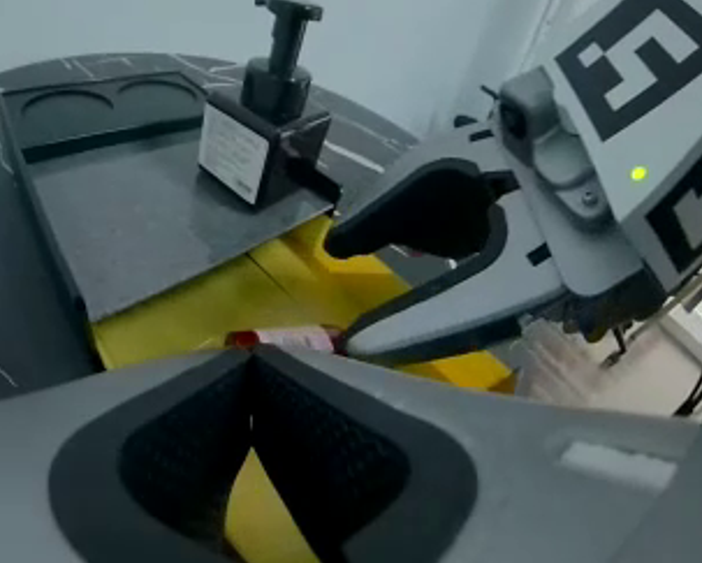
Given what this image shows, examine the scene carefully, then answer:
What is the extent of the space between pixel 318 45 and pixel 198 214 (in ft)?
3.148

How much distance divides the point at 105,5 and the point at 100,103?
44.9 centimetres

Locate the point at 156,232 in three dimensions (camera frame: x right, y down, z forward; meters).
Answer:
(-0.119, -0.025, 0.195)

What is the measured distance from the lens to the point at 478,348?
0.531ft

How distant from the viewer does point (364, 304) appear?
29.9 cm

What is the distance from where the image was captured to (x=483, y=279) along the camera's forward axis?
0.145 metres

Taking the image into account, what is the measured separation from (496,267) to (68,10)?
0.750m

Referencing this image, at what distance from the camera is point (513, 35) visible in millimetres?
1690

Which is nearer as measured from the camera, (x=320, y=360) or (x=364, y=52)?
(x=320, y=360)

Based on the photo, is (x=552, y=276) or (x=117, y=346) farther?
(x=117, y=346)

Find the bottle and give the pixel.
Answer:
(253, 334)

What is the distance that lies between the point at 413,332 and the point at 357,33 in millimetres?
1188

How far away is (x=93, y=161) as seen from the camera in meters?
0.206

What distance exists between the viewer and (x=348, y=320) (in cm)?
28.4

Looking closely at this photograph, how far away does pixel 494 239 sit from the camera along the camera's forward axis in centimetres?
14.8

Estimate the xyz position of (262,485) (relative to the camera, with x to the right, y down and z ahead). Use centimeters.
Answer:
(-4.3, 11.7, 19.4)

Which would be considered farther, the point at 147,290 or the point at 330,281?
the point at 330,281

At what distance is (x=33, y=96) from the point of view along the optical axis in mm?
197
